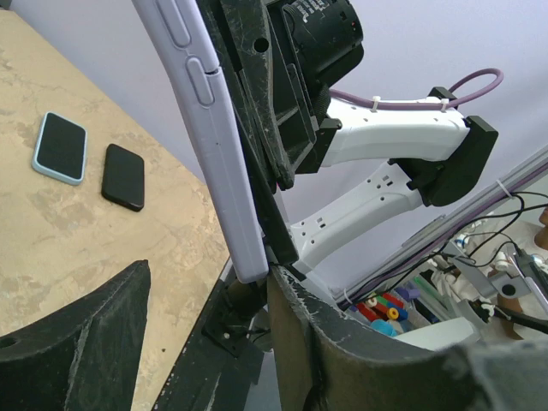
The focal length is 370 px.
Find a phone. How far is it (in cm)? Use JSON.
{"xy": [59, 158], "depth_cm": 57.1}
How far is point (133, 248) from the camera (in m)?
0.564
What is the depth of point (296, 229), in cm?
53.8
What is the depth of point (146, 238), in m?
0.600
